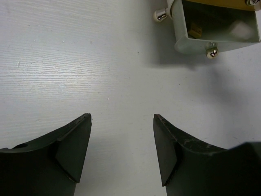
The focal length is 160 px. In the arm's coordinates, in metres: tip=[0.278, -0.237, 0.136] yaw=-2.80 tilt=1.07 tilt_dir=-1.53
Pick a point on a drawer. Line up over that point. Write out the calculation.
Drawer: pixel (196, 46)
Spot straight below the gripper: (88, 117)
Gap right in the image ≈ 0.162 m
Gap up in the image ≈ 0.121 m
Image right, in the arm's axes = (cos(yaw), sin(yaw)) = (cos(-2.80), sin(-2.80)) = (-0.942, -0.335)
Image up, in the arm's axes = (-sin(yaw), cos(yaw)) = (0.335, -0.942)
Move = gap right * image right + gap up * image up = 0.162 * (-0.942, -0.335) + 0.121 * (0.335, -0.942) = (-0.112, -0.168) m
New position = tip + move = (0.278, -0.237) + (-0.112, -0.168) = (0.166, -0.405) m
Length of the move = sqrt((-0.112)^2 + (-0.168)^2) = 0.202 m
Lined up before moving (within 0.02 m)? 0.202 >= 0.02, so no
